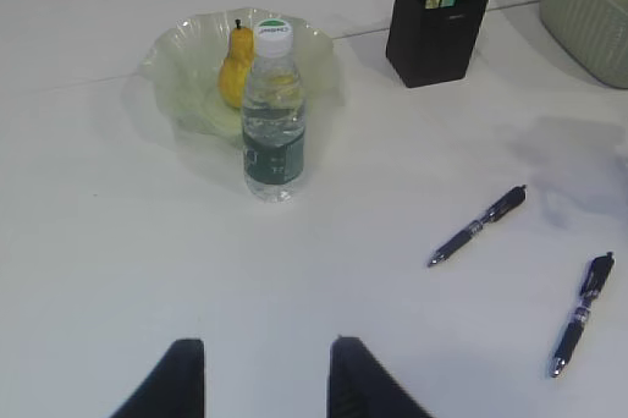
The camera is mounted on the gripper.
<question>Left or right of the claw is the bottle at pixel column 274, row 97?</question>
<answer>Right!</answer>
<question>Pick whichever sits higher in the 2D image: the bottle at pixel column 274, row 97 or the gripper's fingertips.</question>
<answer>In the 2D image, the bottle at pixel column 274, row 97 appears higher than the gripper's fingertips.</answer>
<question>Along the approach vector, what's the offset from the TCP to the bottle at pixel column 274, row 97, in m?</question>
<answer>0.414 metres from the fingertips.</answer>
